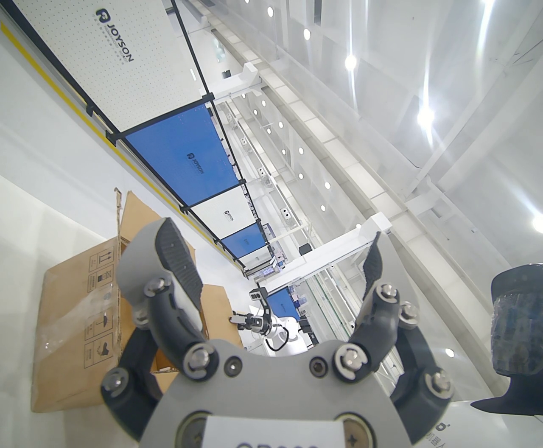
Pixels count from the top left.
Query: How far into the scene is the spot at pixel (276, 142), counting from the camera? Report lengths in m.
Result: 11.03 meters
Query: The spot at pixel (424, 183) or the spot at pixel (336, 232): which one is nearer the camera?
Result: the spot at pixel (424, 183)
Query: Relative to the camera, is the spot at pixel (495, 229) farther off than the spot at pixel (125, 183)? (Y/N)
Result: Y
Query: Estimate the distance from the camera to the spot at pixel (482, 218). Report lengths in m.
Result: 5.18 meters
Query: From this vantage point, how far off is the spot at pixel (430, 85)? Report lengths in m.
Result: 4.45 meters
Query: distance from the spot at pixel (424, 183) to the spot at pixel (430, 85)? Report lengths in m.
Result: 2.96 meters
